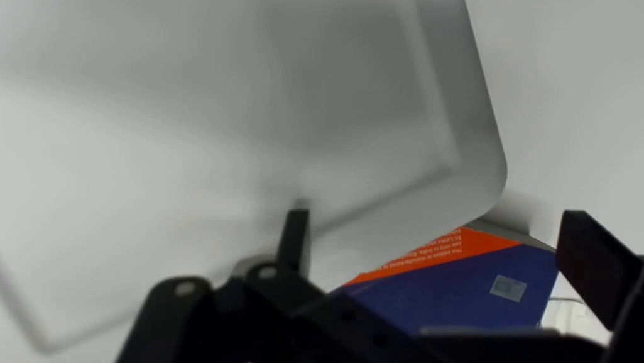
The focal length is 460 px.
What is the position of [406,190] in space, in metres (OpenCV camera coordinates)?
(0.033, 0.003, 0.177)

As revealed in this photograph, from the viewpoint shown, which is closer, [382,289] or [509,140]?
[382,289]

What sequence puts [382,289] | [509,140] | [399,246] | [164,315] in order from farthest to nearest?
[509,140], [382,289], [399,246], [164,315]

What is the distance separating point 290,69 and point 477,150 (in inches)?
3.13

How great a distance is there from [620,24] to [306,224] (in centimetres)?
31.5

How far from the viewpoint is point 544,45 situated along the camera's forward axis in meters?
0.318

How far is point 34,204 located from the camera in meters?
0.147

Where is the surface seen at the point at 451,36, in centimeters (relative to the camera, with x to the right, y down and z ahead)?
(4.8, -5.4, 16.8)

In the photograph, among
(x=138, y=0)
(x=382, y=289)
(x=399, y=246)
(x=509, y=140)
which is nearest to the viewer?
(x=138, y=0)

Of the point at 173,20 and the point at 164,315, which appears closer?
the point at 164,315

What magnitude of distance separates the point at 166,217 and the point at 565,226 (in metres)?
0.133

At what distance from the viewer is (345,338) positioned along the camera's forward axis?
85mm

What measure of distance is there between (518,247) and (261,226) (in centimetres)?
19.9

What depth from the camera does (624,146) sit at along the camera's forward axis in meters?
0.350

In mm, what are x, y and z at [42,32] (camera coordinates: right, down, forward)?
(-81, -43, 138)

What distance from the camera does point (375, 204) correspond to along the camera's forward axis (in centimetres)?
17.5

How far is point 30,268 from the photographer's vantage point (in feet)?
0.493

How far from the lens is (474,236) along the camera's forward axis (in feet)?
0.932

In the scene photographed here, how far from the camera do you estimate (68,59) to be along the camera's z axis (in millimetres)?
141

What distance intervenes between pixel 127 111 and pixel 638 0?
14.17 inches

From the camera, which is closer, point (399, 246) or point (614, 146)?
point (399, 246)

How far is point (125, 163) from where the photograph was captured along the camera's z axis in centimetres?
15.1

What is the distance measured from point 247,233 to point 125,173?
0.146ft
